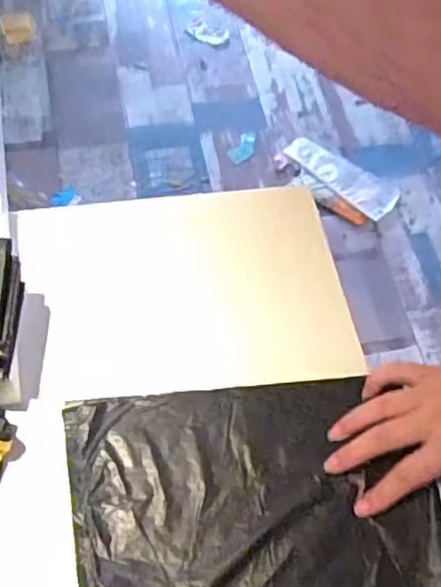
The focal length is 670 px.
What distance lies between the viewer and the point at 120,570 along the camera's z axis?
1.538ft

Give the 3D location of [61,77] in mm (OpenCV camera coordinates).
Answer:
(-368, -495, 1583)

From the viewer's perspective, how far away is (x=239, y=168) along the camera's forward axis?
1614mm

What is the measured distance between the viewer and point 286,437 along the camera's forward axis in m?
0.543

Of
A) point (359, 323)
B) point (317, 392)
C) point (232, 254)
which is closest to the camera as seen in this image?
point (317, 392)

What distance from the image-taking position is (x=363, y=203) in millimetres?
1641

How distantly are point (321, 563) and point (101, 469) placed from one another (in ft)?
0.597

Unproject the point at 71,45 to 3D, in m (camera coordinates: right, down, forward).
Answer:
(-0.356, -0.585, 1.643)

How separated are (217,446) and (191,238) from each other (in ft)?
0.836

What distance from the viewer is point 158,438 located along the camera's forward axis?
529 mm

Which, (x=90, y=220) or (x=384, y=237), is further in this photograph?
(x=384, y=237)

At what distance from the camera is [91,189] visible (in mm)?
1452

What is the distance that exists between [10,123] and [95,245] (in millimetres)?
922

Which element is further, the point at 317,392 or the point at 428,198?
the point at 428,198

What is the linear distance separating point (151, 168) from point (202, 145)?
0.536 feet

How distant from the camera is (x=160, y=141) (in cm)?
158.6

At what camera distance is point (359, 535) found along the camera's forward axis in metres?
0.511

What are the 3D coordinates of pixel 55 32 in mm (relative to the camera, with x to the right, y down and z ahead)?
(-401, -625, 1664)

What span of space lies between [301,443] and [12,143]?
1.143 metres

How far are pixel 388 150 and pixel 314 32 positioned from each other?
1.074m

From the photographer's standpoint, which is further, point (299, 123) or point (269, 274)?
point (299, 123)

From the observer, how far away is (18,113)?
1.502 m

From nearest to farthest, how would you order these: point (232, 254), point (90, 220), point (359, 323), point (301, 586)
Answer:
point (301, 586) < point (90, 220) < point (232, 254) < point (359, 323)
